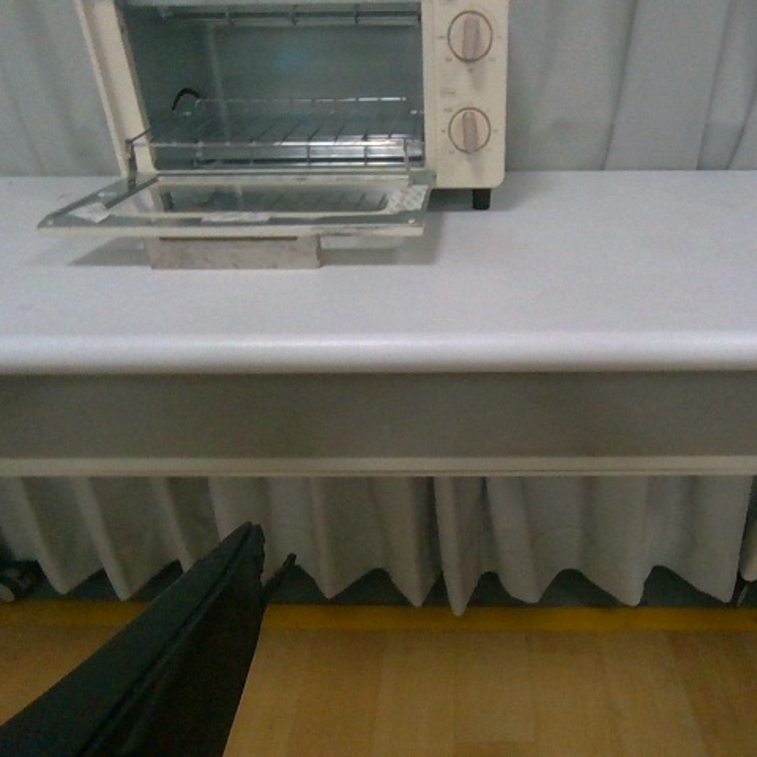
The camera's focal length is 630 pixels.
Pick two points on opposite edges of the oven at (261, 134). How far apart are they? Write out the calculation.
Physical size ≈ 35.2 cm
Edges: (111, 134), (503, 134)
Apparent size = 503 - 111 = 392 px
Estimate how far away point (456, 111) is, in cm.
53.9
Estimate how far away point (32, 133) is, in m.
0.722
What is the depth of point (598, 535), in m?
0.936
